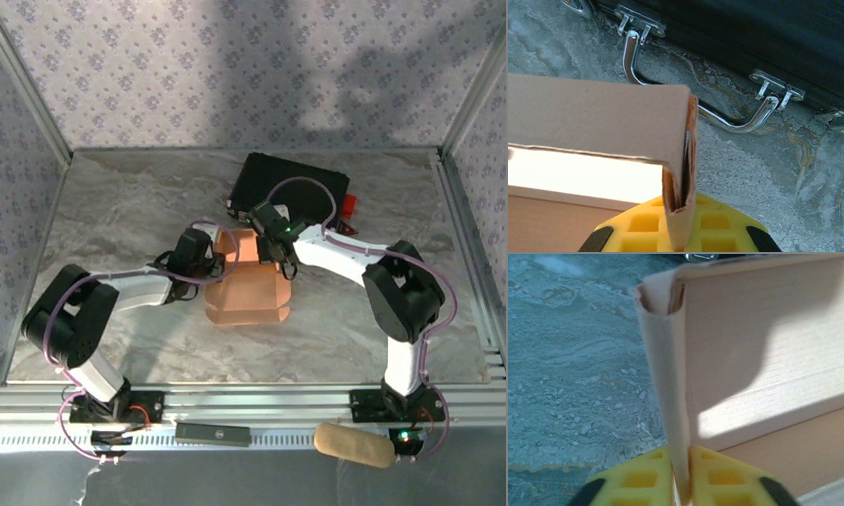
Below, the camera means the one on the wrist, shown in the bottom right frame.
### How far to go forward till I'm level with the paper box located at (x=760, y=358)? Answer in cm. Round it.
3

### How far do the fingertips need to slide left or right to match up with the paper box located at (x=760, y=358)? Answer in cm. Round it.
right: 4

